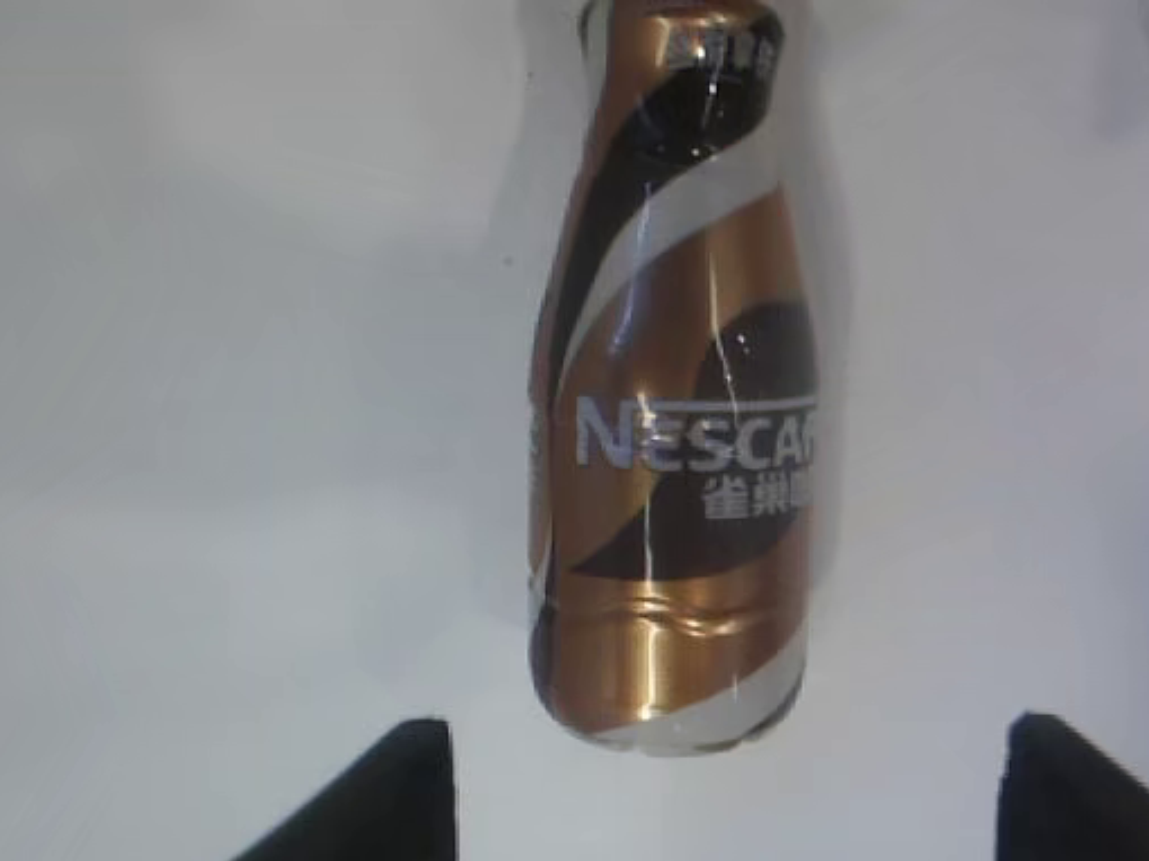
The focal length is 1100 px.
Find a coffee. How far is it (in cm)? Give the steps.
Pixel: (677, 406)
Endpoints: (530, 377), (816, 377)
Span in pixels = 816 - 530 = 286 px
True span ≈ 5.4 cm
Distance from the camera = focal length * true span / span in pixels = 1100 * 5.4 / 286 = 20.8 cm
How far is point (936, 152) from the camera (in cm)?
23.5
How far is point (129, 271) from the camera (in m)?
0.258
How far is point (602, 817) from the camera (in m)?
0.282
